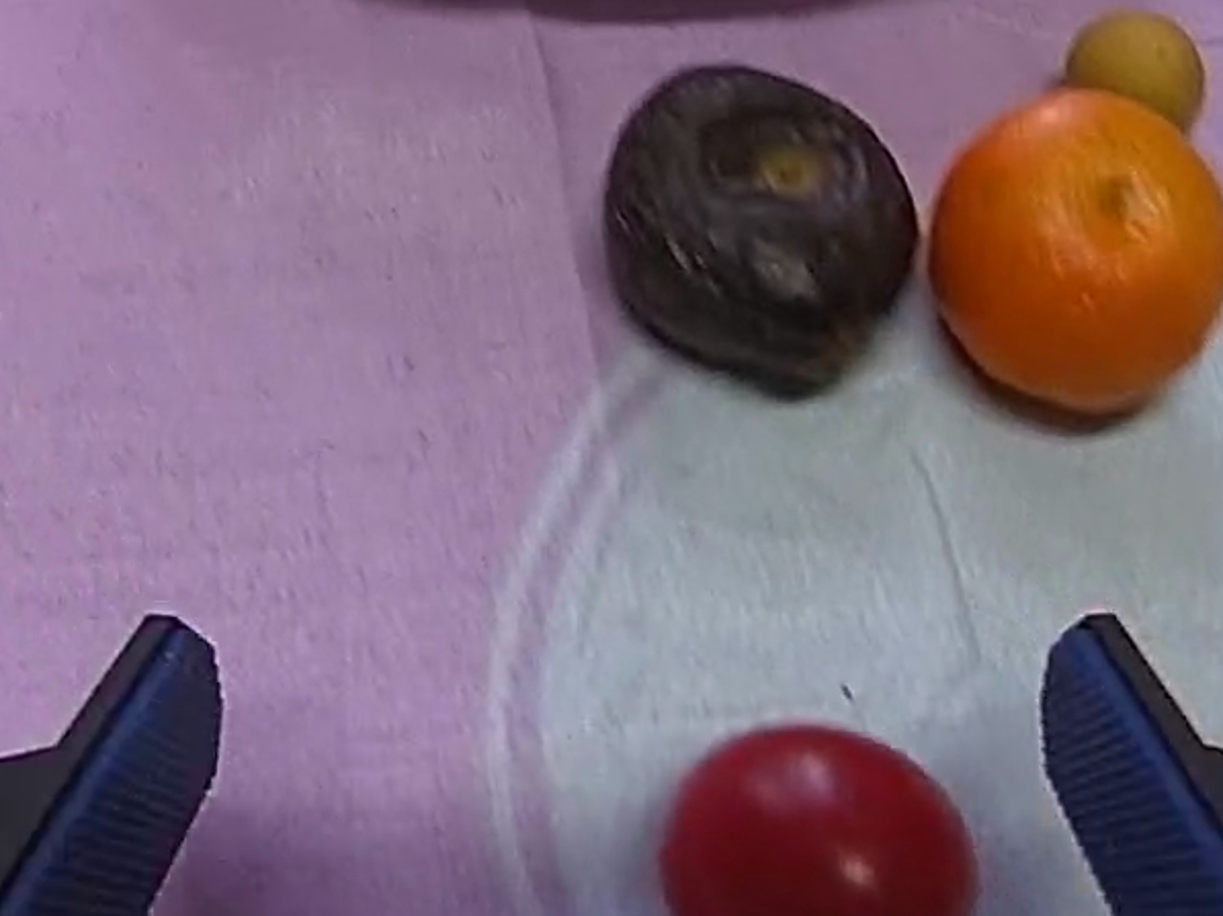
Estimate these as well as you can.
With y measured upward from the image's bottom edge, is the y of the shiny red tomato @ (816,873) less than the y of the wrinkly dark brown fruit @ (761,228)? Format: JSON

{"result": "yes"}

If the gripper ignored the item closer to the image's top edge, which of the shiny red tomato @ (816,873) or the wrinkly dark brown fruit @ (761,228) would it pick? Format: JSON

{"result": "the shiny red tomato"}

